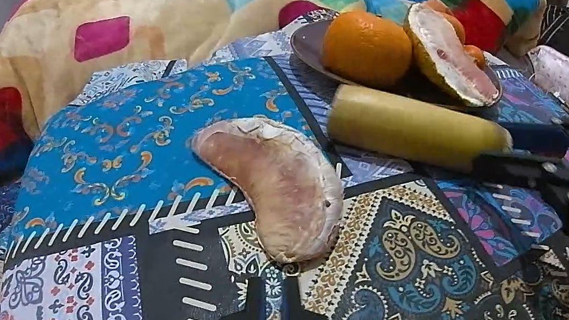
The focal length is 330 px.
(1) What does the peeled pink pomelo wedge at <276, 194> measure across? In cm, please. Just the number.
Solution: 4
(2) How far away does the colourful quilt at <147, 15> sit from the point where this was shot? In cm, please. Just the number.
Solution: 41
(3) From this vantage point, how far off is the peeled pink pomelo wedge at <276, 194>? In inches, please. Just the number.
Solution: 6
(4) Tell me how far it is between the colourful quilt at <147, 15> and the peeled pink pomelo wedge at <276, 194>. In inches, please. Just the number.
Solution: 17
